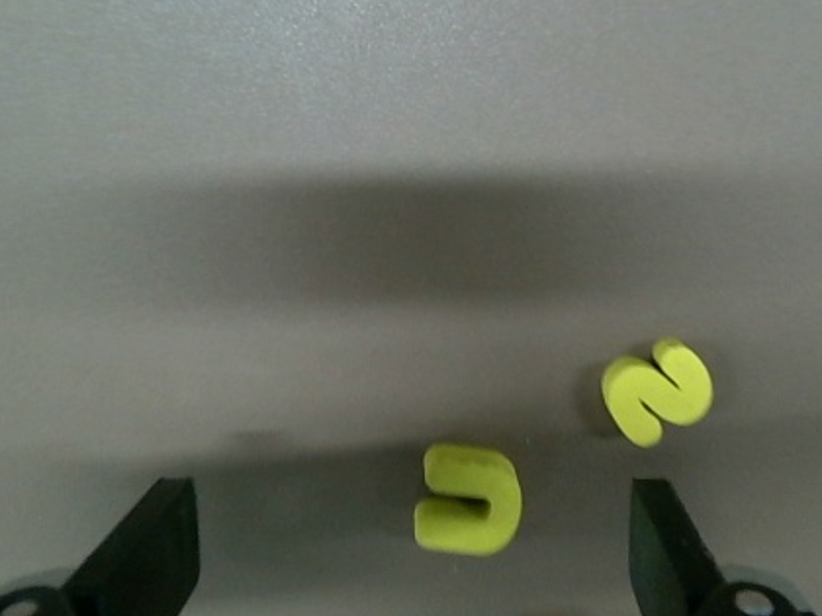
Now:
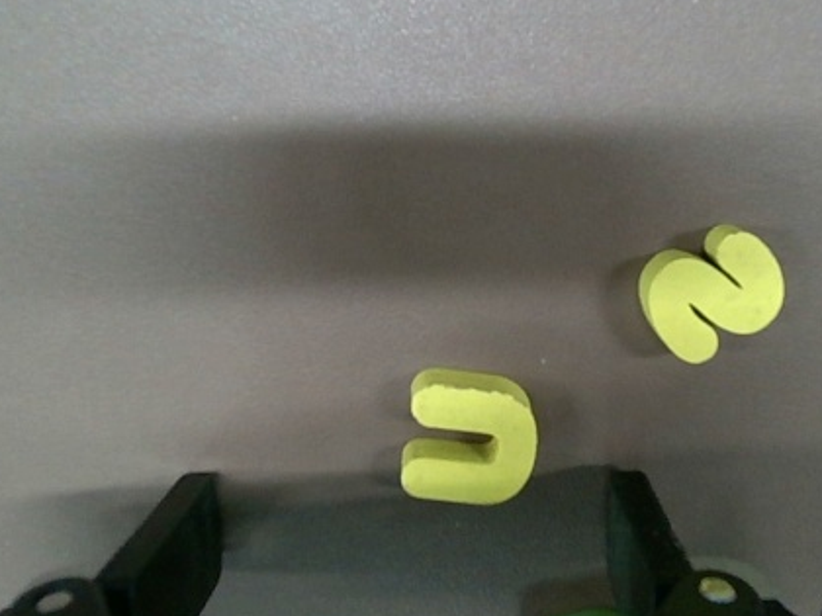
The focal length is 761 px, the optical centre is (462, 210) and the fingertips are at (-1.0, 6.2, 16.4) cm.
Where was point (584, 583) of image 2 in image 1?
out of view
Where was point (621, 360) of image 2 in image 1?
[587, 441]
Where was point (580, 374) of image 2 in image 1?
[555, 452]
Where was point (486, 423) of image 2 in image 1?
[482, 490]
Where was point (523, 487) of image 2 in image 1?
[511, 541]
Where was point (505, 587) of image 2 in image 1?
out of view
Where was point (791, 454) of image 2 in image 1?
[717, 519]
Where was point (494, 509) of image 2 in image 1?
[486, 560]
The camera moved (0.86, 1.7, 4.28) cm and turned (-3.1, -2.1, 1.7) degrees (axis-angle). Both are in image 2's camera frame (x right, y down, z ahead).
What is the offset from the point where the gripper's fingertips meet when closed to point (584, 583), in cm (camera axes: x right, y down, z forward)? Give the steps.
In image 1: out of view, so can't triangulate
Depth ≈ 15.4 cm
Right of the camera = (x - centre x) · depth / focal length = (584 - 462) · 15.4 / 761 = 2.5 cm
Down from the camera = (y - centre y) · depth / focal length = (583 - 210) · 15.4 / 761 = 7.5 cm
Offset = (right, down, depth) - fingertips = (2.5, 7.5, 15.4) - (-1.0, 6.2, 16.4) = (3.5, 1.3, -1.0) cm
Would closing now pinch that exact spot? maybe
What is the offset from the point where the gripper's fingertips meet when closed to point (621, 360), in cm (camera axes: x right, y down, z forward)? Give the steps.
In image 1: (587, 441)
Lens distortion: small
Corrected for the turn = (587, 441) rotated by (3.1, 2.1, -1.7) degrees = (620, 394)
Shift in y = 394 - 360 = 34 px
Pixels from centre = 394 - 210 = 184 px
Depth = (focal length · move down - pixels from centre · move ahead) / shift = (761 · 1.7 - 184 · 4.28) / 34 = (1293.7 - 787.52) / 34 = 506.18 / 34 = 14.9 cm
Right of the camera = (x - centre x) · depth / focal length = (621 - 462) · 14.9 / 761 = 3.1 cm
Down from the camera = (y - centre y) · depth / focal length = (360 - 210) · 14.9 / 761 = 2.9 cm
Offset = (right, down, depth) - fingertips = (3.1, 2.9, 14.9) - (-1.0, 6.2, 16.4) = (4.1, -3.3, -1.5) cm
Would closing now pinch that exact spot? no
